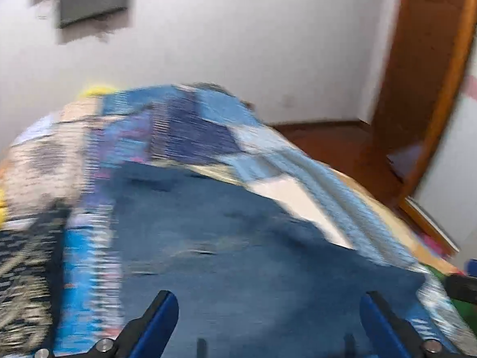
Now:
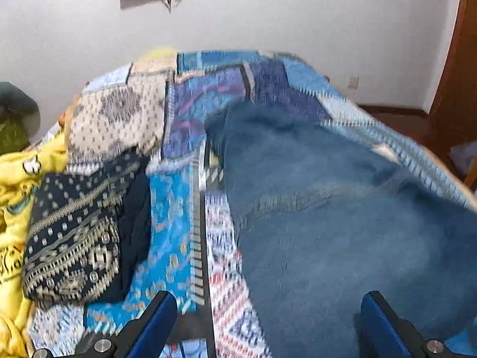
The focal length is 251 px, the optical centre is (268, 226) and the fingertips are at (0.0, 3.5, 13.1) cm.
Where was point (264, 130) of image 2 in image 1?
[140, 190]
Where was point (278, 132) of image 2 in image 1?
[153, 190]
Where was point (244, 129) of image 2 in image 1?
[125, 190]
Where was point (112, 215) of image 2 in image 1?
[43, 272]
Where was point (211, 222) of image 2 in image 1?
[107, 280]
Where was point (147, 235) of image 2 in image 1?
[60, 293]
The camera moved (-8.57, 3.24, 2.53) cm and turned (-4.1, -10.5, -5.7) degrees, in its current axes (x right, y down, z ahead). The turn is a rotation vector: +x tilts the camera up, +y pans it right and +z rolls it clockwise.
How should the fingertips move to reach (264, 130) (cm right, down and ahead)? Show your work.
Match in image 1: (140, 190)
Lens distortion: too large to triangulate
Depth by eye ≈ 24.9 cm
Right of the camera ≈ -0.5 cm
Down from the camera ≈ -10.1 cm
Offset = (right, down, depth) - fingertips = (-0.5, -10.1, 24.9) - (0.0, 3.5, 13.1) = (-0.5, -13.6, 11.8) cm
Between the fingers? no
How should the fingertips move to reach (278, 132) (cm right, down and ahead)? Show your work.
Match in image 1: (153, 190)
Lens distortion: too large to triangulate
Depth by eye ≈ 24.8 cm
Right of the camera ≈ 1.0 cm
Down from the camera ≈ -9.9 cm
Offset = (right, down, depth) - fingertips = (1.0, -9.9, 24.8) - (0.0, 3.5, 13.1) = (1.0, -13.4, 11.7) cm
Between the fingers? no
